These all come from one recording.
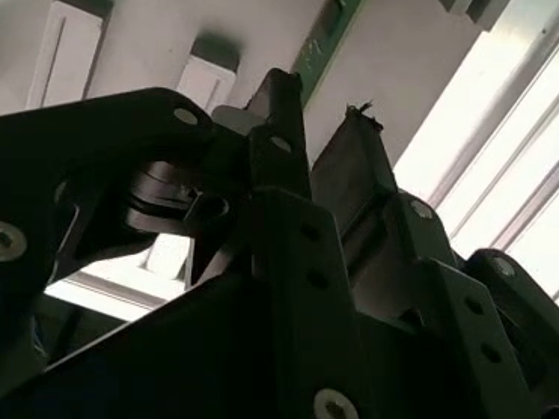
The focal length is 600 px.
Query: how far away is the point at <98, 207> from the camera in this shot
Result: 10.0 cm or so.
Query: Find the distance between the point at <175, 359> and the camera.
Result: About 7.1 cm.
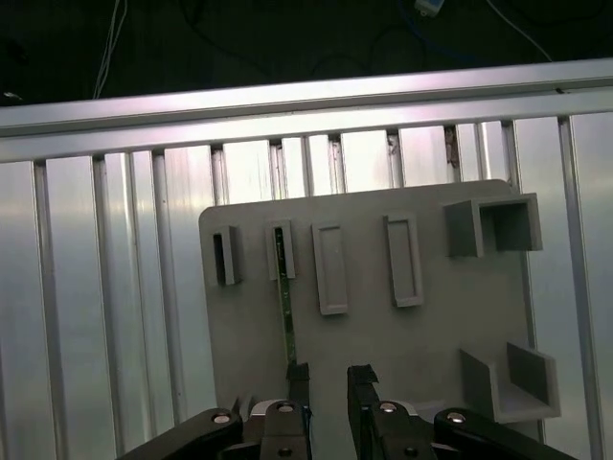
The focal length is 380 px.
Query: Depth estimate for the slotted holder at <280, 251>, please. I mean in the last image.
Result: Somewhere near 22.6 cm.
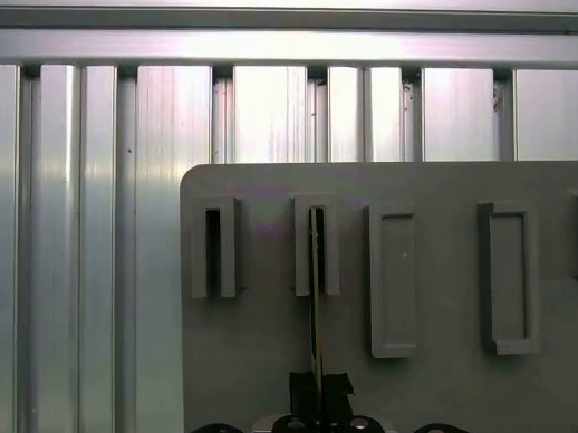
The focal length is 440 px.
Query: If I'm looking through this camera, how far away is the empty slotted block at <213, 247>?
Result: Somewhere near 16.3 cm.
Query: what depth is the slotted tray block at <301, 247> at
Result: The depth is 16.2 cm.
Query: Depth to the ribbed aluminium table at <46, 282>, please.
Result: I'd say 18.2 cm.
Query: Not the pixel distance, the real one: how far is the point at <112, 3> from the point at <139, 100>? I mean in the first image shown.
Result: Roughly 10.7 cm.
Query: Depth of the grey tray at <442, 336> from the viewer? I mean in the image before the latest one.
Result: Depth: 24.6 cm.
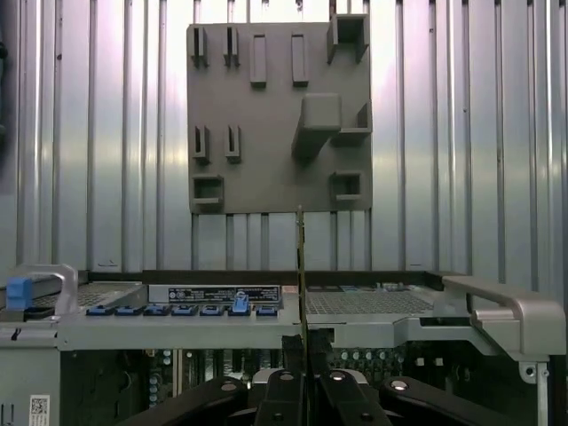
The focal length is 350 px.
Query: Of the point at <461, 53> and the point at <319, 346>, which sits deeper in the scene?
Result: I think the point at <461, 53>.
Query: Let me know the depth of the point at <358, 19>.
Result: Around 36.6 cm.
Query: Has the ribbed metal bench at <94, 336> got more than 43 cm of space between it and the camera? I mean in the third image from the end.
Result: No.
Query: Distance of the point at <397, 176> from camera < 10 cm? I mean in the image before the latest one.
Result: No.
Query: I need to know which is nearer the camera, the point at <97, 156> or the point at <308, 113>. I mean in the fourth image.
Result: The point at <308, 113>, I think.
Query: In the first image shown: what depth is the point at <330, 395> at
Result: The depth is 6.7 cm.
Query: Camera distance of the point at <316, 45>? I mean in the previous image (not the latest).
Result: About 18.7 cm.
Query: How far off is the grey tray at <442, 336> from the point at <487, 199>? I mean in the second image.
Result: Around 9.3 cm, point to point.
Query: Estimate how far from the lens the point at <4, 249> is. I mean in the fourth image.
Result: I'd say 39.1 cm.
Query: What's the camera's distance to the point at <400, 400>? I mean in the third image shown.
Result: Maybe 17.5 cm.
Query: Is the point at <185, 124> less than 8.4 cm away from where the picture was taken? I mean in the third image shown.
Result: No.
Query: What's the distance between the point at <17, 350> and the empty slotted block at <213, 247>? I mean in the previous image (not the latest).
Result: My estimate is 9.7 cm.
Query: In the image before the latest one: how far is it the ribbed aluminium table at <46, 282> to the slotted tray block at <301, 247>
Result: It's about 10.9 cm.
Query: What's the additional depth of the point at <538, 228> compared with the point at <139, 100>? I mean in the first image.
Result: 15.5 cm behind.
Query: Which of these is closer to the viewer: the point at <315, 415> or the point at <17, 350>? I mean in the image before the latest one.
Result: The point at <315, 415> is nearer the lens.
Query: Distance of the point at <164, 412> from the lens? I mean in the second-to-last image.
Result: Maybe 18.0 cm.
